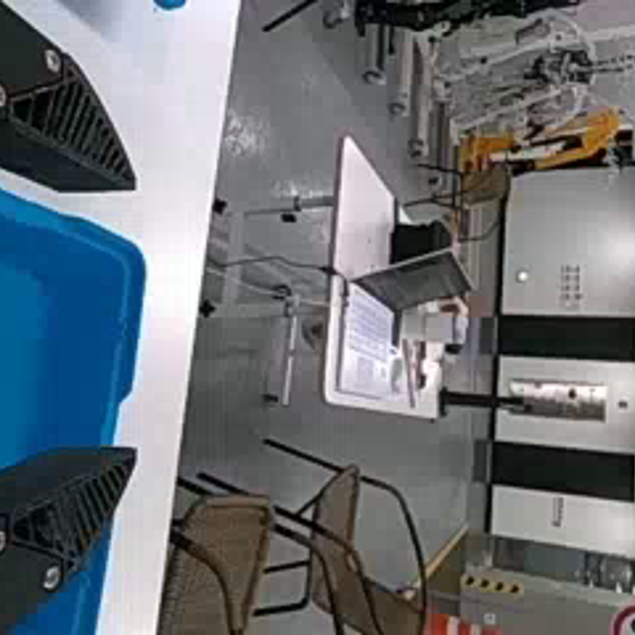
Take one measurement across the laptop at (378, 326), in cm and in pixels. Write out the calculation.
True span ≈ 33.5 cm
Edge pixels: (340, 377), (435, 253)
Span in pixels = sqrt((435 - 340)^2 + (377 - 253)^2) = 156 px
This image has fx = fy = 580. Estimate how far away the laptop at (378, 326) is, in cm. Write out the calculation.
Depth = focal length * true span / span in pixels = 580 * 33.5 / 156 = 124.6 cm
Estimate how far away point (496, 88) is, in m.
5.200
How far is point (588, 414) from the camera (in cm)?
779.2
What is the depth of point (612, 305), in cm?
772.4
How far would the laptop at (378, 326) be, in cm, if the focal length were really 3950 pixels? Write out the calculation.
Depth = focal length * true span / span in pixels = 3950 * 33.5 / 156 = 848.2 cm
